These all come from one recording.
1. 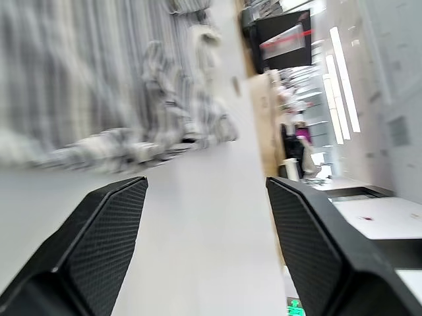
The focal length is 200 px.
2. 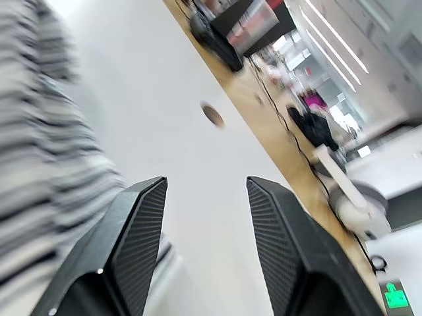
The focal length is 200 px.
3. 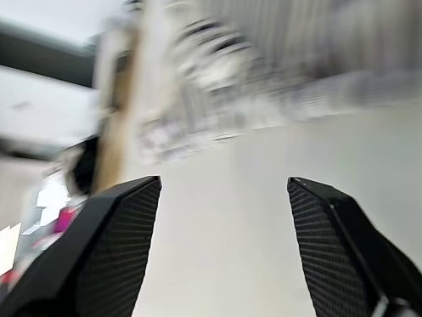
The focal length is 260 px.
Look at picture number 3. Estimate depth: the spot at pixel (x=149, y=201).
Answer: 9.3 centimetres
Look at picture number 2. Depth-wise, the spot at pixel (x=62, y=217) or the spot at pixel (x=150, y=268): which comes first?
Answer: the spot at pixel (x=150, y=268)
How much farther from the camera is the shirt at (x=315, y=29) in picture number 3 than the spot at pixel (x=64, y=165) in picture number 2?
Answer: 2.1 centimetres
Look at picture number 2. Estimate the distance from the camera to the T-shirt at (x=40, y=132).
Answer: 11.2 centimetres
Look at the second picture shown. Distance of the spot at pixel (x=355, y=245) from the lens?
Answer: 50.6 centimetres
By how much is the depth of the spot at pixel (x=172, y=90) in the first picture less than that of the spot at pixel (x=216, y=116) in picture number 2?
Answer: 11.9 centimetres
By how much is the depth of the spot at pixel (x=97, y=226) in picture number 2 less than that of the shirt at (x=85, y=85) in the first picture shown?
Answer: 6.7 centimetres
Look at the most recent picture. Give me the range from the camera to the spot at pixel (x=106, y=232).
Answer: 6.3 centimetres
